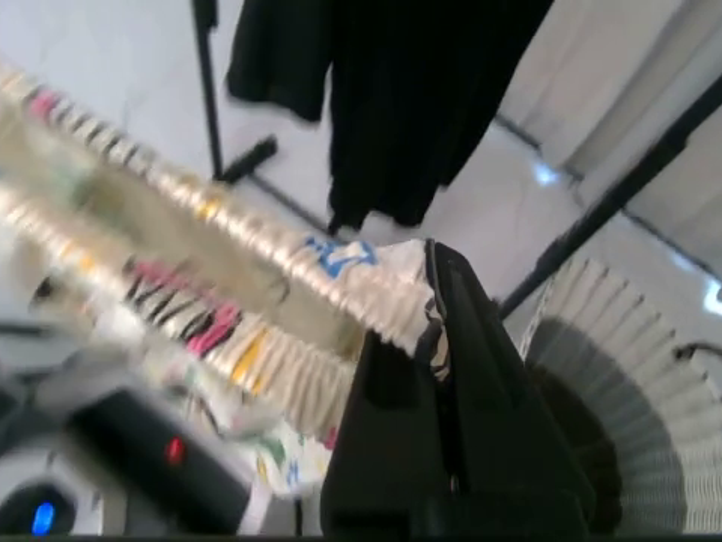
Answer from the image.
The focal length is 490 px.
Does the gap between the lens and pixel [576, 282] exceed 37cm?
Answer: yes
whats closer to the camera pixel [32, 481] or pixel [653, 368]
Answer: pixel [32, 481]
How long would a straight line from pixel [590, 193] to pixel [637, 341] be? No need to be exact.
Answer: approx. 73cm
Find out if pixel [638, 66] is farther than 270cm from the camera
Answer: no
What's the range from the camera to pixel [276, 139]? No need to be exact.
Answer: approx. 132cm
